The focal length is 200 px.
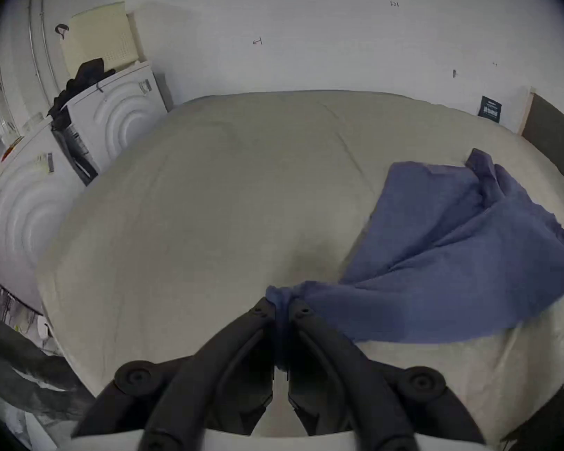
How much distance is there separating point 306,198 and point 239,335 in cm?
24.4

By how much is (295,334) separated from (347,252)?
0.547 ft

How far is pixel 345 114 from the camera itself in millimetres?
503

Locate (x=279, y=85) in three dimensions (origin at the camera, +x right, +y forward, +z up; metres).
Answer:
(-0.014, 0.826, 0.703)

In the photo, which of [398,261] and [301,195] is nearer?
[398,261]

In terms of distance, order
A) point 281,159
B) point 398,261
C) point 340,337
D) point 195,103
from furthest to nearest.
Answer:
1. point 195,103
2. point 281,159
3. point 398,261
4. point 340,337

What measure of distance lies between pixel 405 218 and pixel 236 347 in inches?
9.95

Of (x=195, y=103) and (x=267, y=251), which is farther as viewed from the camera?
(x=195, y=103)

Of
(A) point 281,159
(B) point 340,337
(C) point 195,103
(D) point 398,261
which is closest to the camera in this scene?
(B) point 340,337

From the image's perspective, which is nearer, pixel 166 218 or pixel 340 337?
pixel 340 337

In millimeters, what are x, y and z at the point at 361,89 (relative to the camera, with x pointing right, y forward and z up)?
(381, 744, 647)

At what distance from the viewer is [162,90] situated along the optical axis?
913 mm

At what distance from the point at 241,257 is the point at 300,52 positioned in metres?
0.948

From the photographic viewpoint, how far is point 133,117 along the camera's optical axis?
688 mm

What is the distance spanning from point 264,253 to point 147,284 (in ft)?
0.587

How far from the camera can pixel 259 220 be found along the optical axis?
0.281 meters

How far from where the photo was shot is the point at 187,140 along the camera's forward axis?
50.8 cm

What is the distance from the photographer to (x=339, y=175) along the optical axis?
1.054ft

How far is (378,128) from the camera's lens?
430 mm

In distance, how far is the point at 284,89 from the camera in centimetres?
84.0

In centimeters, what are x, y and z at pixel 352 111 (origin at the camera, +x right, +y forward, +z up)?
(21.7, 51.8, 35.0)

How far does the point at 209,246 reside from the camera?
264 millimetres

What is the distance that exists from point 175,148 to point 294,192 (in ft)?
1.340
